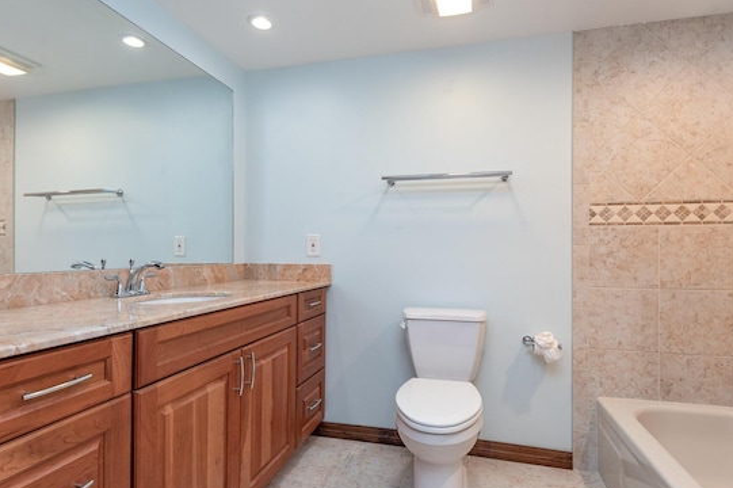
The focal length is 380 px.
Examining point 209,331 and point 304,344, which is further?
point 304,344

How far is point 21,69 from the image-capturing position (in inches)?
51.7

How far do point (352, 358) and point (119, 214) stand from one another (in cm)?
132

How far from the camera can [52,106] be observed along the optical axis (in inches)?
55.9

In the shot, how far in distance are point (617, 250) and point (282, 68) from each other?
81.4 inches

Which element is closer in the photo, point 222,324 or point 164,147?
point 222,324

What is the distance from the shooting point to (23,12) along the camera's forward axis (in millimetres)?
1302

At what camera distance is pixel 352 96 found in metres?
2.16

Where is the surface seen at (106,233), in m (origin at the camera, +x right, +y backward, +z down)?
(-1.08, -1.62, -0.04)

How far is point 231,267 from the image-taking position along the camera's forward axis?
7.23 feet

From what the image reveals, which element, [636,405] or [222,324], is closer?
[222,324]

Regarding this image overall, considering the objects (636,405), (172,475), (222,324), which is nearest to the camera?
(172,475)

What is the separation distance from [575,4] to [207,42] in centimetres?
179

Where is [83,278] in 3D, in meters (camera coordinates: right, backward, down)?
(-1.08, -1.49, 0.13)

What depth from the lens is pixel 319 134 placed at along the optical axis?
220cm

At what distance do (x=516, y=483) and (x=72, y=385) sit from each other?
69.3 inches

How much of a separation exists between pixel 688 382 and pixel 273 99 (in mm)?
2612

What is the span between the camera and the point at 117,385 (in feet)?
2.97

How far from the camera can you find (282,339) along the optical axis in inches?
65.0

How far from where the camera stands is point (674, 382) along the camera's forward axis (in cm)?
171

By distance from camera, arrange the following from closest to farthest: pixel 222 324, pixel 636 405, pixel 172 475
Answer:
pixel 172 475 < pixel 222 324 < pixel 636 405

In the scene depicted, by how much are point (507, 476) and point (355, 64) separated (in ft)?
7.42

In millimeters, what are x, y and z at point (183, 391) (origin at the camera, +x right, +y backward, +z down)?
(-525, -1097, 424)
